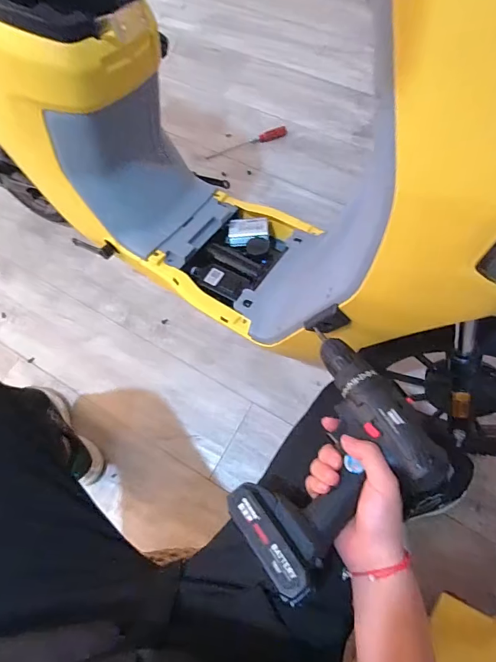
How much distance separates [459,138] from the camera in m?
0.28

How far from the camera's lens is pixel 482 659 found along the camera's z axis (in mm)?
633

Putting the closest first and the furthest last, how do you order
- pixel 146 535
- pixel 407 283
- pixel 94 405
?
pixel 407 283
pixel 146 535
pixel 94 405

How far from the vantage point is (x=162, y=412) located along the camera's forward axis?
3.121 feet

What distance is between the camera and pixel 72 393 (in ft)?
3.21

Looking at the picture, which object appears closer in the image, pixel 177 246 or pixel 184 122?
pixel 177 246

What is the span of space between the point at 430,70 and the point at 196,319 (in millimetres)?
807

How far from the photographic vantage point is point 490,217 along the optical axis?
312 mm

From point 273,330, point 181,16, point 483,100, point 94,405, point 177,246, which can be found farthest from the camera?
point 181,16

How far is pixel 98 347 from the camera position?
3.331ft

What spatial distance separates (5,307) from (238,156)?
2.554 feet

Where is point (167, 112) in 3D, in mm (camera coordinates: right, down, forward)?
(-244, -667, 1212)

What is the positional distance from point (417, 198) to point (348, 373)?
19.0 cm

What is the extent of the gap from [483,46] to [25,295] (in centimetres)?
113.0

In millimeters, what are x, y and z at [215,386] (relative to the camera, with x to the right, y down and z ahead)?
(-80, 136, 970)

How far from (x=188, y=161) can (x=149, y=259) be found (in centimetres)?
49.2

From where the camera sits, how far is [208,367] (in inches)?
38.83

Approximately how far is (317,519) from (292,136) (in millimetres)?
1146

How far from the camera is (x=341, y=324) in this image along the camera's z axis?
49.0cm

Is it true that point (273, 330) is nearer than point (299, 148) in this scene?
Yes

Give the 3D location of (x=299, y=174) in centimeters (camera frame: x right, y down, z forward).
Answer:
(14.9, -45.0, 114.5)

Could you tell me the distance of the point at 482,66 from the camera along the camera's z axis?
253 mm

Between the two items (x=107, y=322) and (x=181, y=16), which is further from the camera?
(x=181, y=16)
